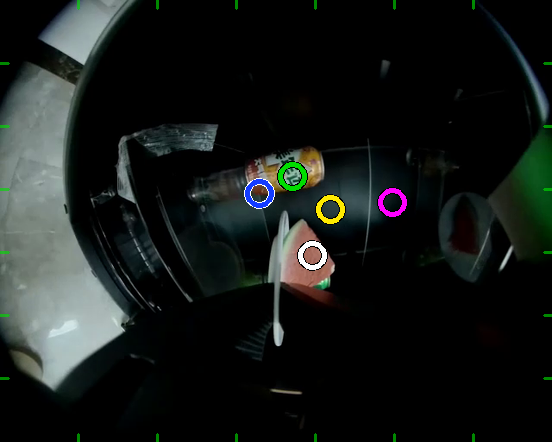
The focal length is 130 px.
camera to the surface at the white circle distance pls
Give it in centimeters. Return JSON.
{"answer_cm": 14.0}

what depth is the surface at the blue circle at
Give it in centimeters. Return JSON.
{"answer_cm": 19.1}

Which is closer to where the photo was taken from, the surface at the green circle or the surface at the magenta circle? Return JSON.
{"answer": "surface at the green circle"}

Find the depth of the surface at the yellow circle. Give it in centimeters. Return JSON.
{"answer_cm": 25.4}

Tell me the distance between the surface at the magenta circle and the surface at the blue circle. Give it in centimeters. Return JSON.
{"answer_cm": 28.4}

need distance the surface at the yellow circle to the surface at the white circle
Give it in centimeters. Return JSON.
{"answer_cm": 14.8}

